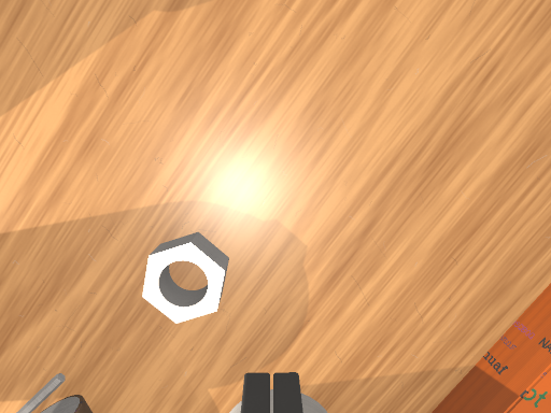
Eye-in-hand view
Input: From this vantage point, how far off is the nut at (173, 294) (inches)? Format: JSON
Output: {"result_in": 6.7}
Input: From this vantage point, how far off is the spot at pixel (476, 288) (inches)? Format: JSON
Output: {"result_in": 7.2}
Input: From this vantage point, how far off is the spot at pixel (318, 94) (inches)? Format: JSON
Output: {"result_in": 6.5}
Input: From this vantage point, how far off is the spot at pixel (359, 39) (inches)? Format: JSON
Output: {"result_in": 6.3}
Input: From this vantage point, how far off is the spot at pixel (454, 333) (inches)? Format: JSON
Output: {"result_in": 7.3}
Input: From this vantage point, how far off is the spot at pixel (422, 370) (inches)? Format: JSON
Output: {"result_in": 7.5}
